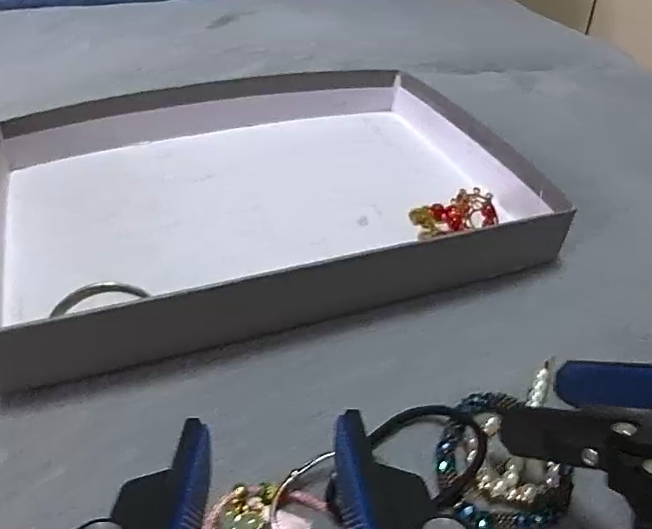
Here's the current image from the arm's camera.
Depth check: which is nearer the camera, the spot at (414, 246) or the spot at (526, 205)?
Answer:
The spot at (414, 246).
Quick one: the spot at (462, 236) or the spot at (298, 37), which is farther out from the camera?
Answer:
The spot at (298, 37).
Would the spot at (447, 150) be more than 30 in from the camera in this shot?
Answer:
Nope.
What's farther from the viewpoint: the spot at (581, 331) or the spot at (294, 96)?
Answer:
The spot at (294, 96).
